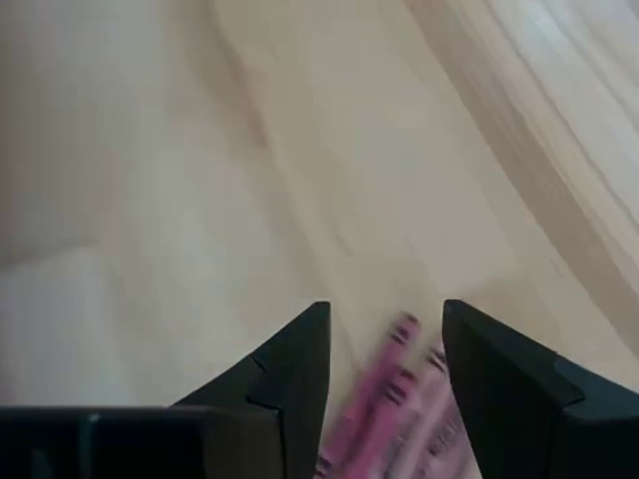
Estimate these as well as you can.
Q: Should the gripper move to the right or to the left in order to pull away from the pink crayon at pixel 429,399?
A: Left
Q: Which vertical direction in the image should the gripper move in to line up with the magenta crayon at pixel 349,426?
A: Down
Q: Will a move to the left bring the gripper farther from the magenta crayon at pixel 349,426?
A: No
